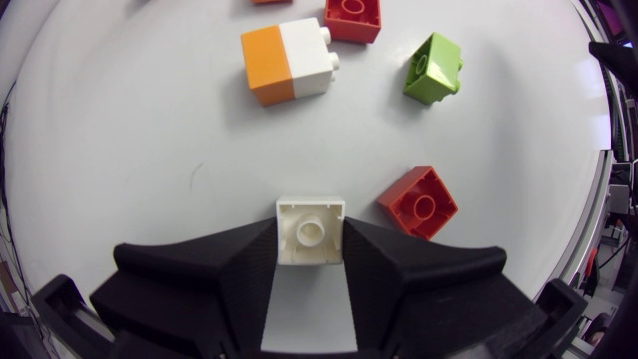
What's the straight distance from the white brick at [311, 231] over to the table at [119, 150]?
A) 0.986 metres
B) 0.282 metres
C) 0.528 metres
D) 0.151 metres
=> D) 0.151 metres
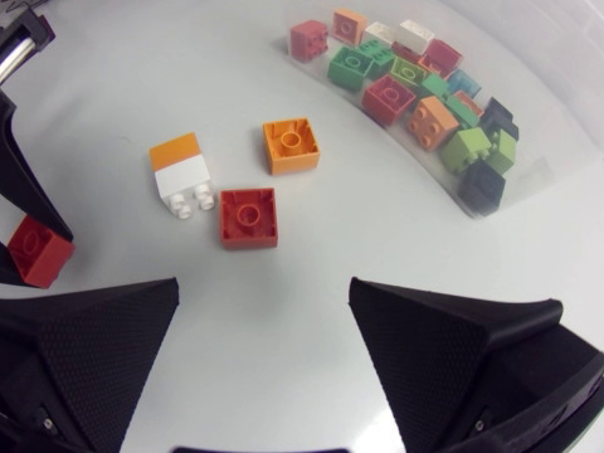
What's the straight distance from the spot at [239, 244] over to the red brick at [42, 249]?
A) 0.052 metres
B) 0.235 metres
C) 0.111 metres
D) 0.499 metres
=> C) 0.111 metres
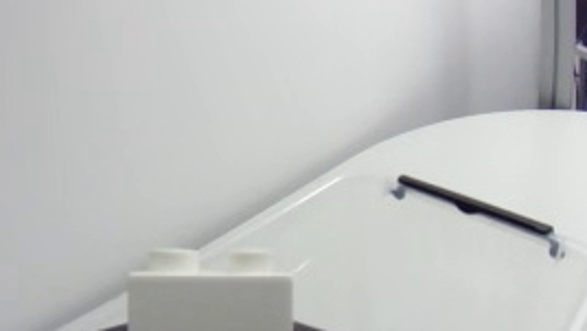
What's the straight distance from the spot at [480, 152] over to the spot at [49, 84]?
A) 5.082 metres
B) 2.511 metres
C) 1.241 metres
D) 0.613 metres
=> D) 0.613 metres
